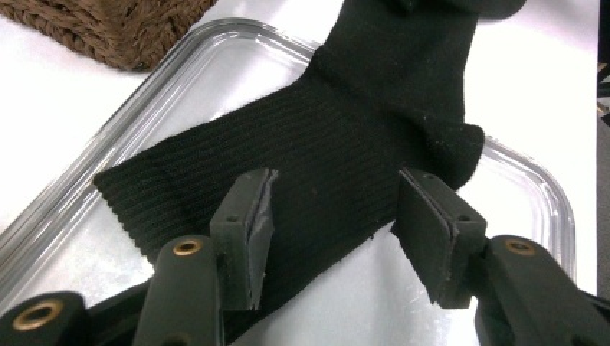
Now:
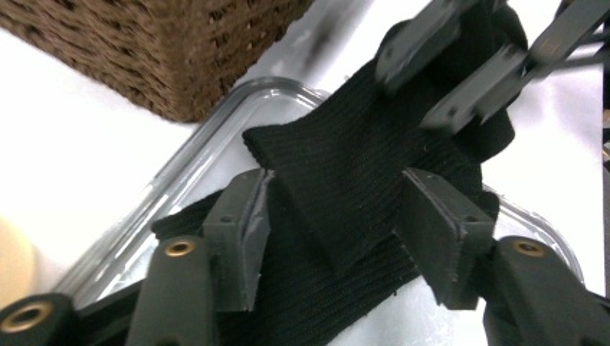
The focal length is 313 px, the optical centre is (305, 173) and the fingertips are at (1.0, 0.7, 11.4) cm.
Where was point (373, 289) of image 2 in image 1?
[347, 233]
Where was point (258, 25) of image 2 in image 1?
out of view
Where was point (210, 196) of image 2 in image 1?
[161, 143]
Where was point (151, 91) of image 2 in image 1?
[88, 32]
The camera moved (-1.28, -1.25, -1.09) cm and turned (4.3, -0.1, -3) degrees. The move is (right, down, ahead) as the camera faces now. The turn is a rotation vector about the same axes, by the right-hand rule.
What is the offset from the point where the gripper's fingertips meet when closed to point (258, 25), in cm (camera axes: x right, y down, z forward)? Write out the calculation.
Same point in image 1: out of view, so can't triangulate
Depth by eye ≈ 15.9 cm
Right of the camera = (x - centre x) · depth / focal length = (258 - 305) · 15.9 / 313 = -2.4 cm
Down from the camera = (y - centre y) · depth / focal length = (25 - 173) · 15.9 / 313 = -7.5 cm
Offset = (right, down, depth) - fingertips = (-2.4, -7.5, 15.9) - (1.0, 0.7, 11.4) = (-3.4, -8.2, 4.5) cm
Between the fingers? no
